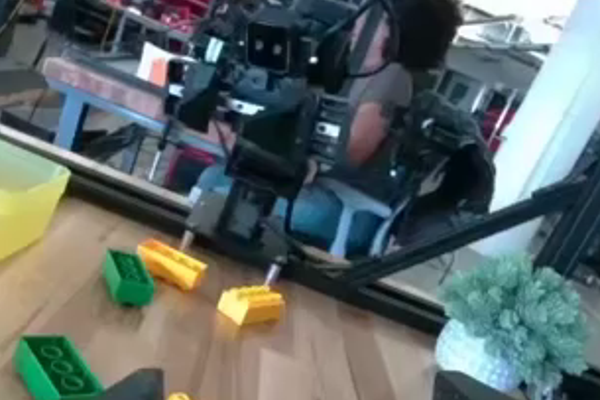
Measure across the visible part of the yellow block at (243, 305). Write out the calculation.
True span: about 6.6 cm
Endpoints: (219, 305), (284, 305)
Span in the image = 284 - 219 = 65 px
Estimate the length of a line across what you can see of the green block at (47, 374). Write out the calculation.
True span: about 3.6 cm
Endpoints: (26, 387), (79, 356)
Span in the image = sqrt((79 - 26)^2 + (387 - 356)^2) = 61 px
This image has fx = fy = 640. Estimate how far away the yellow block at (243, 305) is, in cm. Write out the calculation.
Distance from the camera = focal length * true span / span in the image = 640 * 6.6 / 65 = 65.0 cm
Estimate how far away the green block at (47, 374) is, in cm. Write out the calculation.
Distance from the camera = focal length * true span / span in the image = 640 * 3.6 / 61 = 37.8 cm
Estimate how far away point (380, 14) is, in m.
0.579
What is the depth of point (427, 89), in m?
0.640
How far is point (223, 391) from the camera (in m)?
0.481
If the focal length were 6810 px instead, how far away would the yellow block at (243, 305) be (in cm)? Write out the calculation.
Distance from the camera = focal length * true span / span in the image = 6810 * 6.6 / 65 = 691.5 cm
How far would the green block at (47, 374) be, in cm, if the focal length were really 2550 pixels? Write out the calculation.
Distance from the camera = focal length * true span / span in the image = 2550 * 3.6 / 61 = 150.5 cm
